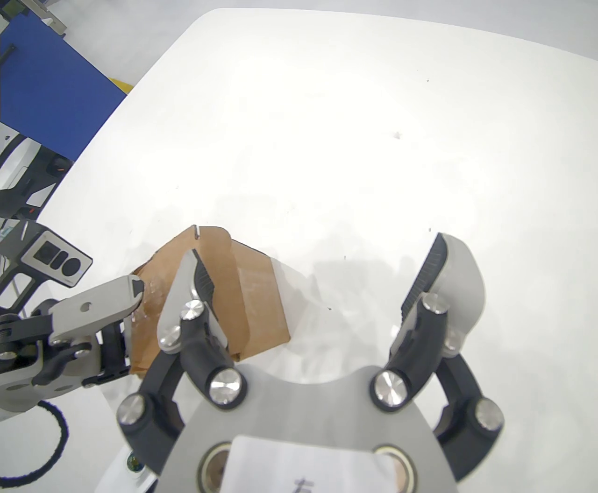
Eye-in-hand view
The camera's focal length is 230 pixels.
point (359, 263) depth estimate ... 0.201 m
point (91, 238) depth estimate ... 0.314 m
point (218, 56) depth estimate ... 0.375 m
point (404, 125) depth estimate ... 0.233 m
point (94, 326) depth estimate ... 0.111 m
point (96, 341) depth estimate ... 0.154 m
